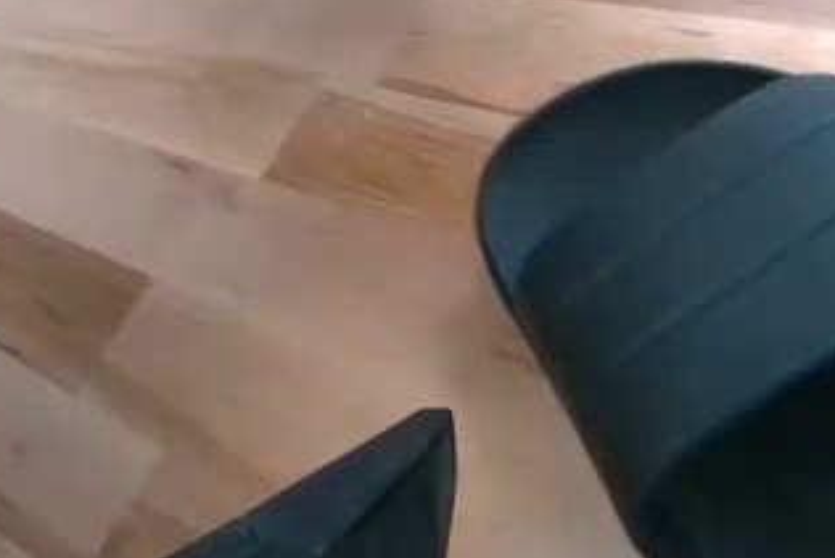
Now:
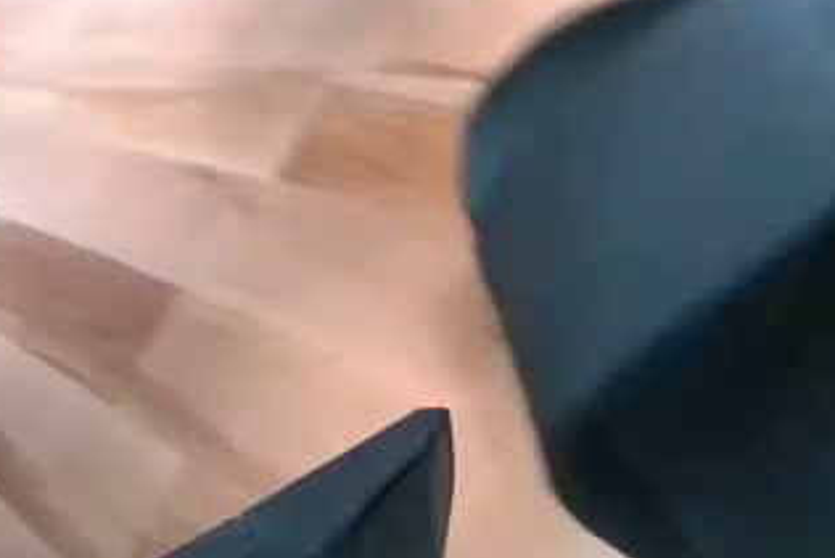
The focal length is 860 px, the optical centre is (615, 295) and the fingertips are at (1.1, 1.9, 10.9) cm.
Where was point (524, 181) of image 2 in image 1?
[584, 255]
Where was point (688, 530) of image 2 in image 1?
out of view
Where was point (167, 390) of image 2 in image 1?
[138, 381]
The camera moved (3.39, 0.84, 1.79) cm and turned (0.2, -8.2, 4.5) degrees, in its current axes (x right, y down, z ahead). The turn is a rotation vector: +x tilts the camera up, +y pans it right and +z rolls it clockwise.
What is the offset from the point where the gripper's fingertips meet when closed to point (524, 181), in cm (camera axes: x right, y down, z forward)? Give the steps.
Same point in image 1: (584, 255)
Lens distortion: small
With the camera's turn undone = (584, 255) rotated by (-0.2, 8.2, -4.5) degrees = (704, 256)
Shift in x = 704 - 524 = 180 px
Pixels from centre = 704 - 615 = 89 px
Depth = (focal length × move right - pixels from centre × move ahead) / shift = (860 × 3.39 - 89 × 1.79) / 180 = (2915.4 - 159.31) / 180 = 2756.09 / 180 = 15.3 cm
Right of the camera = (x - centre x) × depth / focal length = (524 - 615) × 15.3 / 860 = -1.6 cm
Down from the camera = (y - centre y) × depth / focal length = (181 - 295) × 15.3 / 860 = -2.0 cm
Offset = (right, down, depth) - fingertips = (-1.6, -2.0, 15.3) - (1.1, 1.9, 10.9) = (-2.7, -3.9, 4.4) cm
Between the fingers? no
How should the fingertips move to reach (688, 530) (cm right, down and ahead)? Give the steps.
Same point in image 1: out of view, so can't triangulate
Depth ≈ 14.1 cm
Right of the camera = (x - centre x) × depth / focal length = (688 - 615) × 14.1 / 860 = 1.2 cm
Down from the camera = (y - centre y) × depth / focal length = (530 - 295) × 14.1 / 860 = 3.9 cm
Offset = (right, down, depth) - fingertips = (1.2, 3.9, 14.1) - (1.1, 1.9, 10.9) = (0.1, 2.0, 3.2) cm
Between the fingers? no
